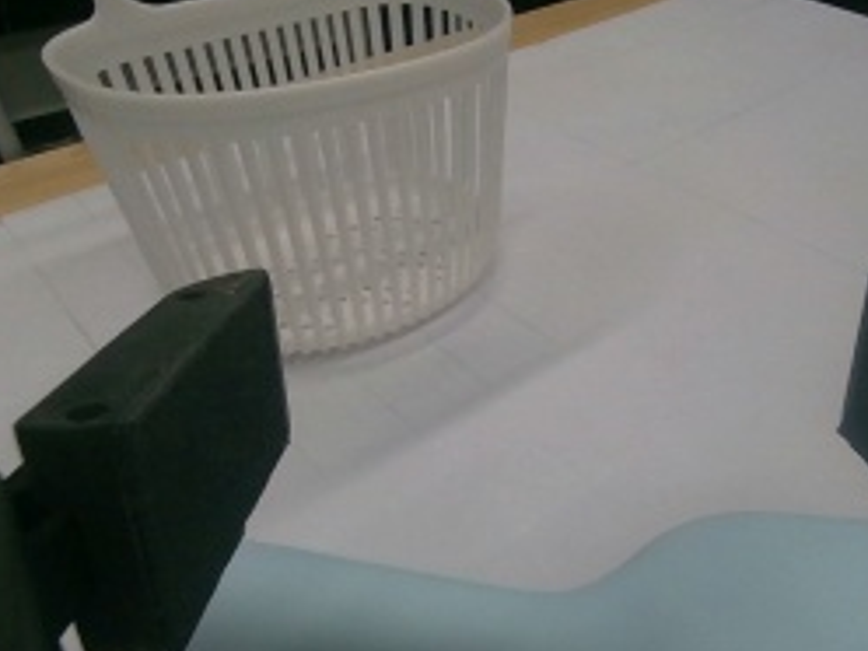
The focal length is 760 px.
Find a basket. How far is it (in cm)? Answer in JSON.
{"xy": [288, 106], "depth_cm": 19.6}
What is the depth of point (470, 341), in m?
0.27
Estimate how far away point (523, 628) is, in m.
0.16
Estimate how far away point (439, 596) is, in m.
0.16
